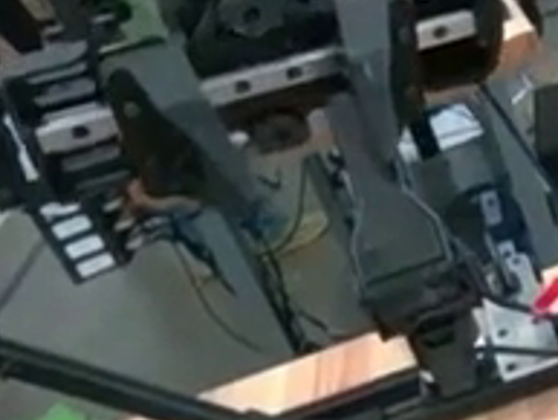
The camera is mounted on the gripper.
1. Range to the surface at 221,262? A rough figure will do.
1921 mm
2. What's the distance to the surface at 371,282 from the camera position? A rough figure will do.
672 mm
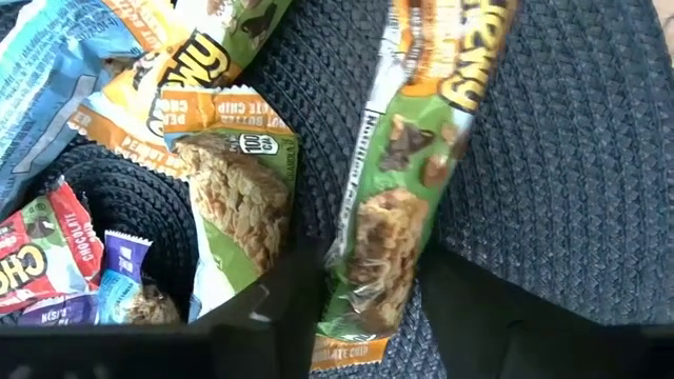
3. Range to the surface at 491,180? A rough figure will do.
103 mm
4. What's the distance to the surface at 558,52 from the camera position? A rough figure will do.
97 mm
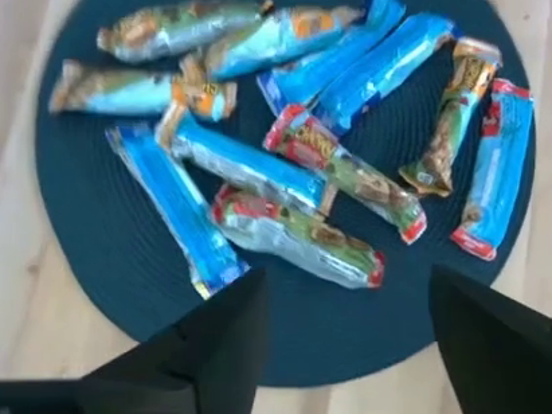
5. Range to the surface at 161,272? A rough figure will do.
317 mm
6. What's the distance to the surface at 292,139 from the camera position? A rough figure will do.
317 mm
